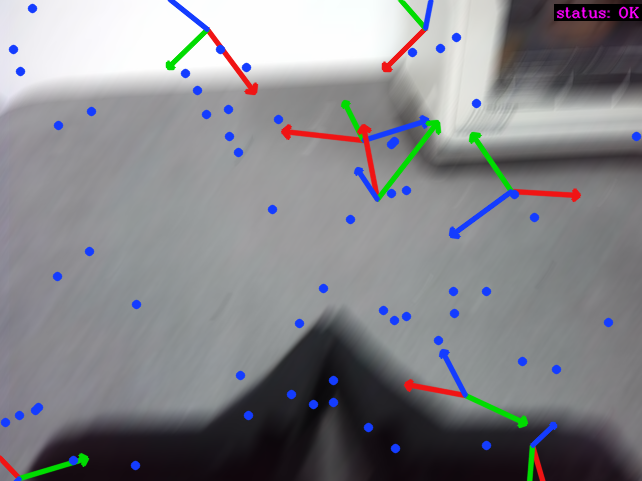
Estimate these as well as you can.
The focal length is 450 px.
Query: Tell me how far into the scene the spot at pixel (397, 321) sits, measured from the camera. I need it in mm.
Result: 279 mm
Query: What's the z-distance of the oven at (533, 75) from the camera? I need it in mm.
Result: 375 mm
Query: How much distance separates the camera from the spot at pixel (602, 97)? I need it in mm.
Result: 390 mm
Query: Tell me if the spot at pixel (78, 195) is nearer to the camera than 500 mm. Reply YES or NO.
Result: YES
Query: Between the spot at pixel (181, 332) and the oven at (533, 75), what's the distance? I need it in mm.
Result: 335 mm
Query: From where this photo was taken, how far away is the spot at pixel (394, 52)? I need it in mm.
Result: 718 mm
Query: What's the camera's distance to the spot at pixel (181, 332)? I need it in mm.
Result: 278 mm
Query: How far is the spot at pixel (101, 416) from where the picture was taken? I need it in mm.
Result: 234 mm
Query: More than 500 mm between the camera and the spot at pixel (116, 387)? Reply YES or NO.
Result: NO
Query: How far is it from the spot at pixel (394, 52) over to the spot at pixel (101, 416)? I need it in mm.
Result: 658 mm
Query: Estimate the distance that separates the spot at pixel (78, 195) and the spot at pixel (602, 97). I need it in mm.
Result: 469 mm
